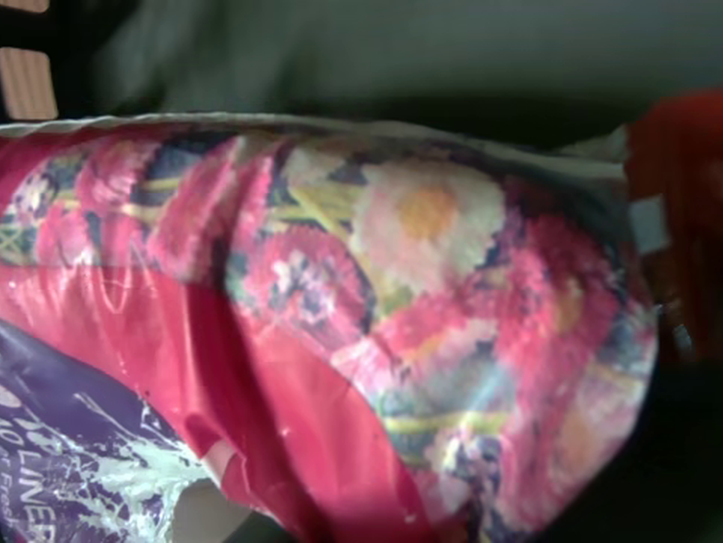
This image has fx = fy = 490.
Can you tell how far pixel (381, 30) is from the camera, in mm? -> 114
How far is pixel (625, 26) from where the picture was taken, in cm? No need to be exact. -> 9
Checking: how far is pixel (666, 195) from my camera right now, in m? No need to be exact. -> 0.08
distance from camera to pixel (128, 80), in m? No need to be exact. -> 0.15
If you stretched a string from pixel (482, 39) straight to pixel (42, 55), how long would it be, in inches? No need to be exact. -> 5
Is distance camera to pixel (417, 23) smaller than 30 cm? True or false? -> True
